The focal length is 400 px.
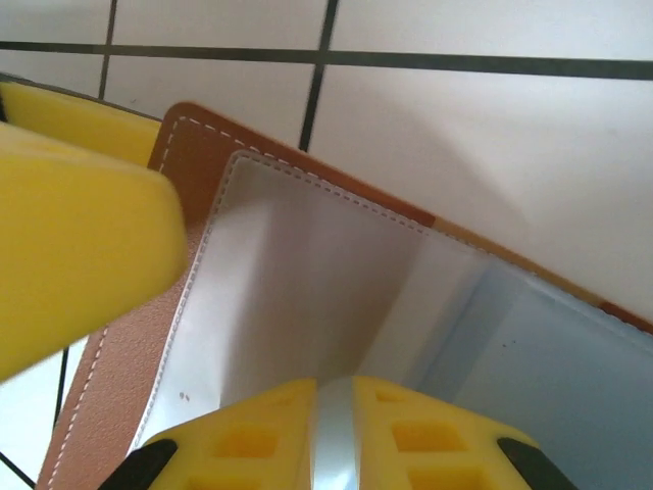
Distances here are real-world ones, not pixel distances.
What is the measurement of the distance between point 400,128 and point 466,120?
1.7 cm

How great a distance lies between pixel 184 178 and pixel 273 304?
3.9cm

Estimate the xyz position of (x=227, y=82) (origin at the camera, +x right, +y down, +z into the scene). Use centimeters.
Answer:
(-3.3, -5.5, 13.3)

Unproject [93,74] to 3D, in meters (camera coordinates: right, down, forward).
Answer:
(-0.096, -0.072, 0.164)

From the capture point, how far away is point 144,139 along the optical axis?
0.089m

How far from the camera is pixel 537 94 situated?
0.092m

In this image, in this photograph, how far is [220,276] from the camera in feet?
0.346

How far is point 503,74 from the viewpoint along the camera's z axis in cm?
9.5

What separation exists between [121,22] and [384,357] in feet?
0.522

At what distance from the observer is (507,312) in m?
0.091

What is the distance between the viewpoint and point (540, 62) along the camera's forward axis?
0.299ft

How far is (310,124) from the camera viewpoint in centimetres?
11.9

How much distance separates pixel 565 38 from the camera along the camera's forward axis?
0.292 feet

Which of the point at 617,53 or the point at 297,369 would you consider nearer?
the point at 617,53

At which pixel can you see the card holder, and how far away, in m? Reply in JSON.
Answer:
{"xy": [307, 277], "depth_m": 0.104}

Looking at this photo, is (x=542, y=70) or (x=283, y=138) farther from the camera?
(x=283, y=138)

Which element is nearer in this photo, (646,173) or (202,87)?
(646,173)
